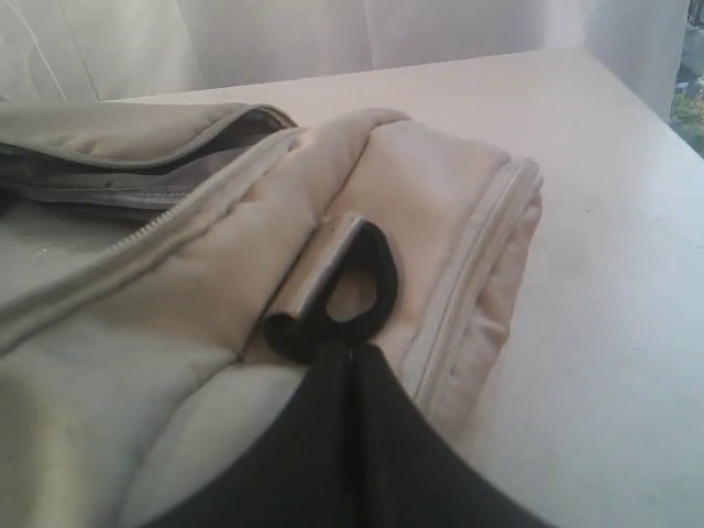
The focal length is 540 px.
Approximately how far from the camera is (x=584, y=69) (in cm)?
60.1

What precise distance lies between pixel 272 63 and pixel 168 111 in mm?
422

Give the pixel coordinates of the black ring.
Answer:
(358, 288)

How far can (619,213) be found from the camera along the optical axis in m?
0.390

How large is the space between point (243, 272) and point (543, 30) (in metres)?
0.715

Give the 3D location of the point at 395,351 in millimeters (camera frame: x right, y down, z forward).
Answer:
(12, 29, 142)

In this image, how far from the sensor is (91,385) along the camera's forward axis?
0.371ft

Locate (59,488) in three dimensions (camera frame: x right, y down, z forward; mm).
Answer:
(-52, 44, 97)

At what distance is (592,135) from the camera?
48.4 centimetres

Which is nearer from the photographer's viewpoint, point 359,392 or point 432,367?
point 359,392

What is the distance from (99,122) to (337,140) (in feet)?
0.755

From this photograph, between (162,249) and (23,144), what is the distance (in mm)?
241

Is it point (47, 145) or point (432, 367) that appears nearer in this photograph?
point (432, 367)

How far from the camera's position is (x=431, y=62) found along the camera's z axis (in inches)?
29.66

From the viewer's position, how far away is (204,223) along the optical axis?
0.475 feet

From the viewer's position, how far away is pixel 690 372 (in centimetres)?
27.8

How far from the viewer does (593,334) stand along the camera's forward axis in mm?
305

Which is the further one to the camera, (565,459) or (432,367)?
(565,459)
